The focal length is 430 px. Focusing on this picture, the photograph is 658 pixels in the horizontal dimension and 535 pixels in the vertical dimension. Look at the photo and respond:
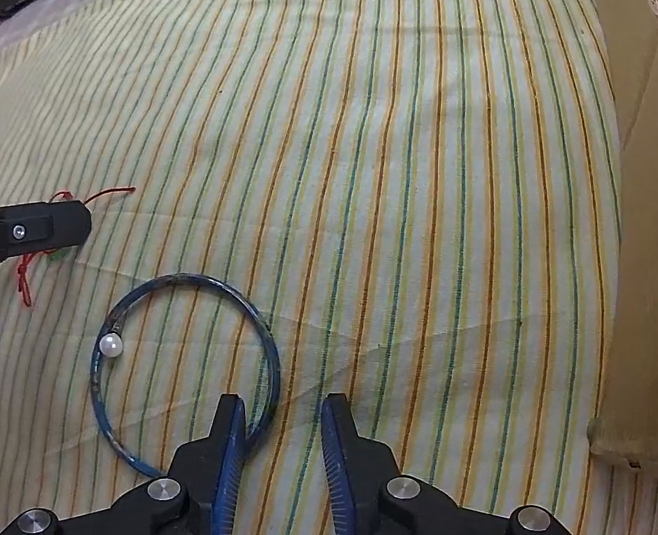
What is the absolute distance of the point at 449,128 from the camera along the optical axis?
14.3 centimetres

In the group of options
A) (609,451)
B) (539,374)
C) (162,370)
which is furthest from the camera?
(162,370)

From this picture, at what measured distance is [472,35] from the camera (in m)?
0.159

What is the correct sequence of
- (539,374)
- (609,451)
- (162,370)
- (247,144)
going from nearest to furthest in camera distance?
(609,451) → (539,374) → (162,370) → (247,144)

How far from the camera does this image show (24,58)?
24.8cm

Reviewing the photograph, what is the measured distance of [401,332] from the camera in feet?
0.400

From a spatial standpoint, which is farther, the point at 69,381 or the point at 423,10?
the point at 423,10

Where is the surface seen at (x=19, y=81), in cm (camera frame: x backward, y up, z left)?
(-23.3, 14.1, 21.8)

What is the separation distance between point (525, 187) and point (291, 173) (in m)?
0.080

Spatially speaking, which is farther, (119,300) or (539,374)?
(119,300)

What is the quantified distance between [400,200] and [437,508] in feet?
0.308

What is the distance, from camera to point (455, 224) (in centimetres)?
13.0

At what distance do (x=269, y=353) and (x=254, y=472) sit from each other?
1.44 inches

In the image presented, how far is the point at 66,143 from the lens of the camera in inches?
7.40

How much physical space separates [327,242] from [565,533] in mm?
105

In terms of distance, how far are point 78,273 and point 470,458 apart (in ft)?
0.517

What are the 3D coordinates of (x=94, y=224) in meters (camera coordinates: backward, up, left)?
(-0.162, 0.020, 0.097)

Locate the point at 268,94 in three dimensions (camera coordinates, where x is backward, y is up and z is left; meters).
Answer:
(-0.166, 0.071, 0.024)

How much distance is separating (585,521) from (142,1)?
0.348 m

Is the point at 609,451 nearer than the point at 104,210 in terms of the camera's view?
Yes

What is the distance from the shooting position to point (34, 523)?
0.053 meters

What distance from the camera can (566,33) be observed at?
5.96 inches

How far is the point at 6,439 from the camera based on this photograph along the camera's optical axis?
0.446 ft
